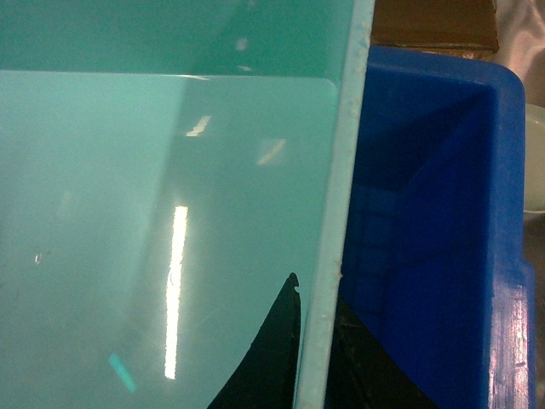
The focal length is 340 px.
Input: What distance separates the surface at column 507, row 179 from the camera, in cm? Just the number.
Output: 17.3
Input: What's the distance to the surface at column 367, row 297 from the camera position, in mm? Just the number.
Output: 332
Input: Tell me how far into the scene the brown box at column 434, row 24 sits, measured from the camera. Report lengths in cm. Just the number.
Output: 45.4
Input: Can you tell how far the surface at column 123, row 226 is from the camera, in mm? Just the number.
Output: 167
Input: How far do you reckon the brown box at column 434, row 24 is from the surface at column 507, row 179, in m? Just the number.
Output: 0.377
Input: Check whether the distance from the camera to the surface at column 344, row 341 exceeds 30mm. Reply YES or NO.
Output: YES.
